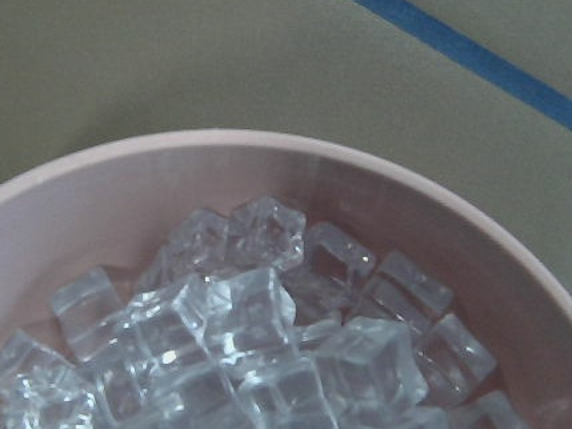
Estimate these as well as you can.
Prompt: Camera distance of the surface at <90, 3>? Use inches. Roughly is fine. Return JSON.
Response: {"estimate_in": 9}

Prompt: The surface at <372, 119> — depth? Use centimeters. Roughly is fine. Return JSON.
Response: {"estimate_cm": 24}

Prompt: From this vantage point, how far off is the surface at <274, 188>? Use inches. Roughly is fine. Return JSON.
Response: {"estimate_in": 7}

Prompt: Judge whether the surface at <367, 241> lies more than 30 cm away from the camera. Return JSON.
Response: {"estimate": false}

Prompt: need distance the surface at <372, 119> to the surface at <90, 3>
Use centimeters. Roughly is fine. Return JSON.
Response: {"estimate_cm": 12}

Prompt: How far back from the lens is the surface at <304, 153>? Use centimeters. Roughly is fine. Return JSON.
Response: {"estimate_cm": 14}

